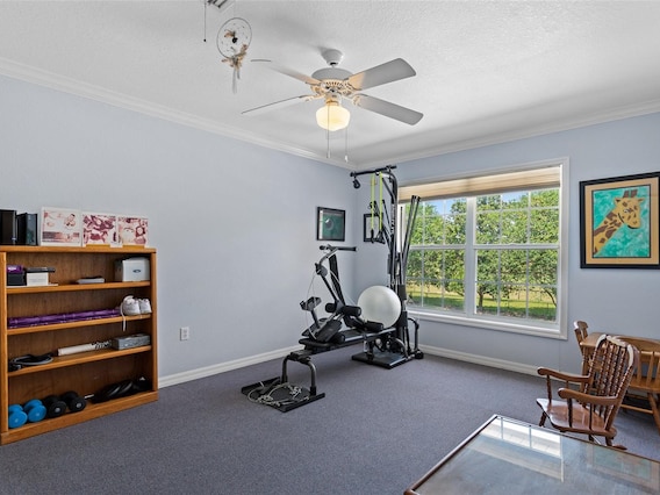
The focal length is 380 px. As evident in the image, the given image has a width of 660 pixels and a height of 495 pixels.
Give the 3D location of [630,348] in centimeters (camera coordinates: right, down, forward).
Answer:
(171, 57, 209)

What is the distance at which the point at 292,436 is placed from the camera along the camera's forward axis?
2699mm

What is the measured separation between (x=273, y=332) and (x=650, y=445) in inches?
143

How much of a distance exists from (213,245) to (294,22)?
2.50m

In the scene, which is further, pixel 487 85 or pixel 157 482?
pixel 487 85

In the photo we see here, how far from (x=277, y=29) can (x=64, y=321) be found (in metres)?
2.63

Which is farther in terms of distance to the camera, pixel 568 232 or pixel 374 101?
pixel 568 232

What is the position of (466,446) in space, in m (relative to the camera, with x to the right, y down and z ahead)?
(0.56, 0.82, 1.53)

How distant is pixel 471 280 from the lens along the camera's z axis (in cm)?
462

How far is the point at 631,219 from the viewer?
3.33 metres

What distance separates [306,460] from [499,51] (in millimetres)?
2963

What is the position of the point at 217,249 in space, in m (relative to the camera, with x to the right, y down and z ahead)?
(-1.21, 0.02, 4.15)

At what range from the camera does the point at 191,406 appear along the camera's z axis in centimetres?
324

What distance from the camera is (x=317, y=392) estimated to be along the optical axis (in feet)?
11.6

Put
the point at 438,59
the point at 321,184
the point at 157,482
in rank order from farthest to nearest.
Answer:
the point at 321,184 → the point at 438,59 → the point at 157,482

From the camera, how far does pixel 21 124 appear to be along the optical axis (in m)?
2.97

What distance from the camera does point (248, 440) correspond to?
8.66 feet

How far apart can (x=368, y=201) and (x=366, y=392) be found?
9.77 ft

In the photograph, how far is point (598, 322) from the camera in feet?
11.6

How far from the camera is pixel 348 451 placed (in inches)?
98.1

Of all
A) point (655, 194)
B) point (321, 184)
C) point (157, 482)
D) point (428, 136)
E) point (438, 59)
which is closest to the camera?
point (157, 482)

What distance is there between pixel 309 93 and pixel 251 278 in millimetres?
2188

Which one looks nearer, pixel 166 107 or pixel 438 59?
pixel 438 59
